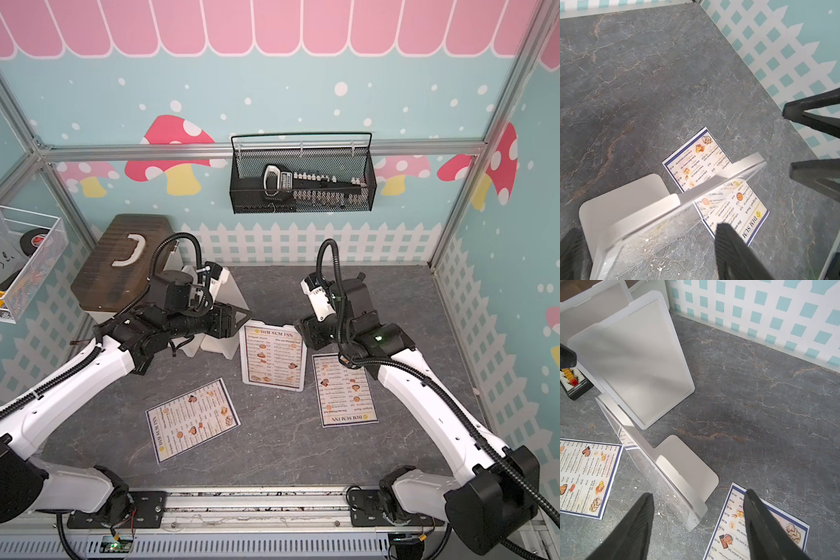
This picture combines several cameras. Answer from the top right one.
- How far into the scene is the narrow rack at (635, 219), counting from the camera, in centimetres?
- approx. 13.9 centimetres
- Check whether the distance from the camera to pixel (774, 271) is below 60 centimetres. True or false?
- true
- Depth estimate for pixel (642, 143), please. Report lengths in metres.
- approx. 0.392 metres
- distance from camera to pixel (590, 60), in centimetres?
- approx. 39.0 centimetres
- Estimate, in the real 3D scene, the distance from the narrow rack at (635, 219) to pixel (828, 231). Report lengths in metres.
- approx. 0.568 metres
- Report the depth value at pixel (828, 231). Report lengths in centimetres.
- approx. 58.6 centimetres
